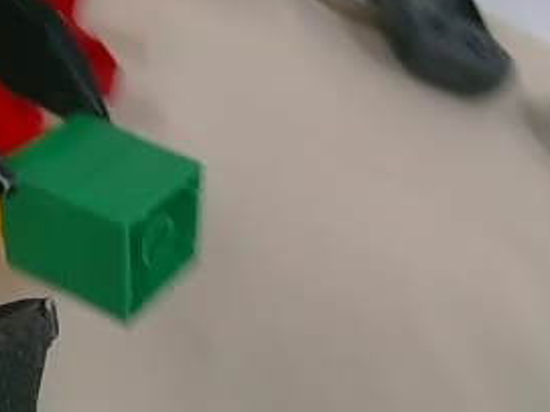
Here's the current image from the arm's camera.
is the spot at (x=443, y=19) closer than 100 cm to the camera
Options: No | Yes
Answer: Yes
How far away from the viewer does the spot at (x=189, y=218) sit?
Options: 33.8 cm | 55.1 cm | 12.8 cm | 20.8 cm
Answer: 20.8 cm
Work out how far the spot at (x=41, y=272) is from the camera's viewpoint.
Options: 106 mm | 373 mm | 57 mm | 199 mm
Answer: 199 mm
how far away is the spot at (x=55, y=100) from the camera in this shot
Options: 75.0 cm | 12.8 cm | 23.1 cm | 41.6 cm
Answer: 23.1 cm
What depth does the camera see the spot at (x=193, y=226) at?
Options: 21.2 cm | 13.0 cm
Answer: 21.2 cm
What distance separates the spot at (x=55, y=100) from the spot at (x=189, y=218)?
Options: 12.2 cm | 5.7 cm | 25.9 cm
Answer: 5.7 cm
